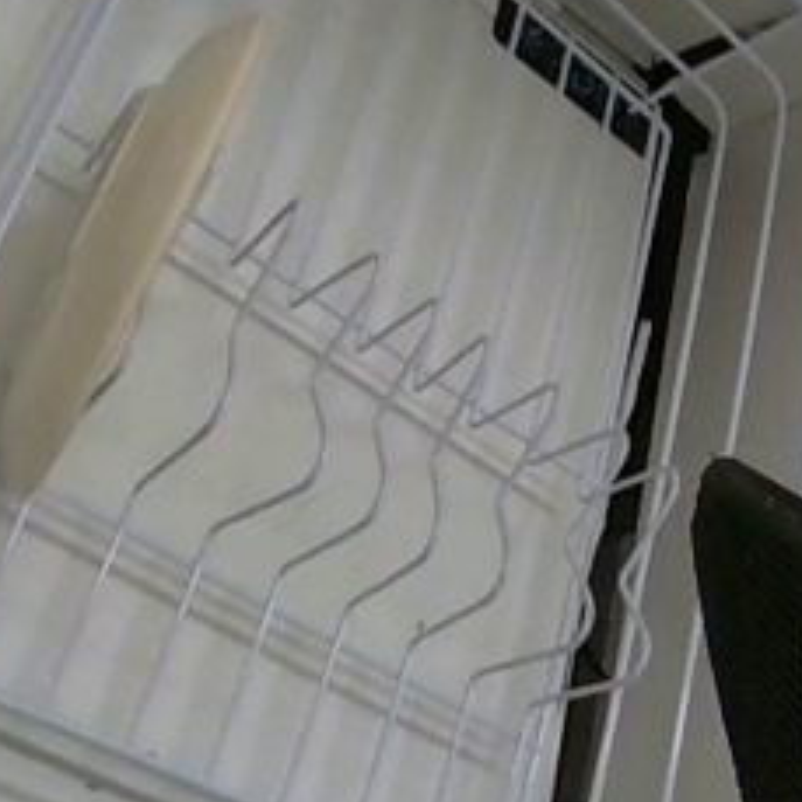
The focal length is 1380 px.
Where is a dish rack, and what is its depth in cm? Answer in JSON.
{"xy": [316, 593], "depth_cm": 49.5}
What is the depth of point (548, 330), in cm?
60.2
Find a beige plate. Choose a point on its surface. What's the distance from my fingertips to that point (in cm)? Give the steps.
Where the fingertips would meet: pixel (285, 485), depth ≈ 14.9 cm
Beige plate: pixel (145, 197), depth ≈ 32.3 cm
Ahead = object depth - fingertip depth = 32.3 - 14.9 = 17.4 cm
Right of the fingertips ≈ -4.0 cm
Down from the fingertips ≈ -4.8 cm
Distance = sqrt(ahead^2 + right^2 + down^2) = sqrt(17.4^2 + (-4.0)^2 + (-4.8)^2) = 18.5 cm
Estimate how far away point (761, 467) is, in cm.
61.0
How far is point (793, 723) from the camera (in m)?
0.116
